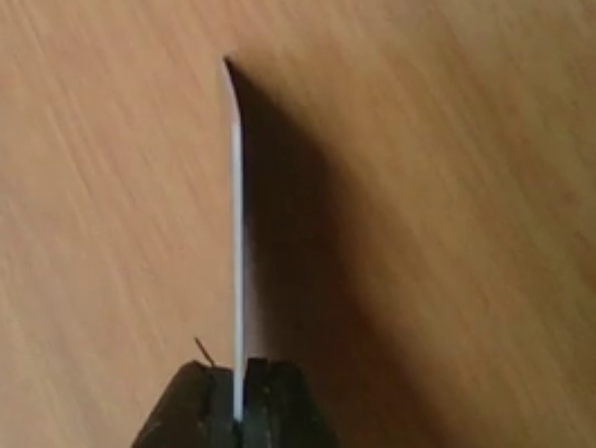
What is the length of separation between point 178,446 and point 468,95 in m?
0.048

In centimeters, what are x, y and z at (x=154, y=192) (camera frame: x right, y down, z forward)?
(-2.5, -0.6, 15.4)

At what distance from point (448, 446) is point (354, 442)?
0.73 inches

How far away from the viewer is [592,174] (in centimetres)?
8.8

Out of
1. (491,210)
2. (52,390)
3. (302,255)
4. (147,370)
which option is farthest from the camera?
(52,390)

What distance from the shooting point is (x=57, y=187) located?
184 millimetres

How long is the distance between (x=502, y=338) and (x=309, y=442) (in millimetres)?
35

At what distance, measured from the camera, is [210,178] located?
139 millimetres

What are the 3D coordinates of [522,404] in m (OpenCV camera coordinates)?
(0.025, 0.020, 0.104)

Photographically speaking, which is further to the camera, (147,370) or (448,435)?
(147,370)

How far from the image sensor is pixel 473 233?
0.333 feet

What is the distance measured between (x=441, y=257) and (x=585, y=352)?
0.019 m

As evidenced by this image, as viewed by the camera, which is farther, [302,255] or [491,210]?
[302,255]

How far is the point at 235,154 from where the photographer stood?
0.128m

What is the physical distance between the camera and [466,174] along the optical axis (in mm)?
99

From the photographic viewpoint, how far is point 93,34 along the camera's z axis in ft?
0.506

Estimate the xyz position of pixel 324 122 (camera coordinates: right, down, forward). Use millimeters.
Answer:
(3, -13, 115)

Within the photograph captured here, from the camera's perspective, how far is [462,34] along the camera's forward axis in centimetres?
9.4

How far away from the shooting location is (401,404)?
0.120 meters

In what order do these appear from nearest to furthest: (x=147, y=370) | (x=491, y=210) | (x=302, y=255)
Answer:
(x=491, y=210)
(x=302, y=255)
(x=147, y=370)

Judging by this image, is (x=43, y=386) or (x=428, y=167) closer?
(x=428, y=167)

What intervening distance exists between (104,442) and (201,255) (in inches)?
2.93

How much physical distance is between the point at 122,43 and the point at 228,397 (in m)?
0.079
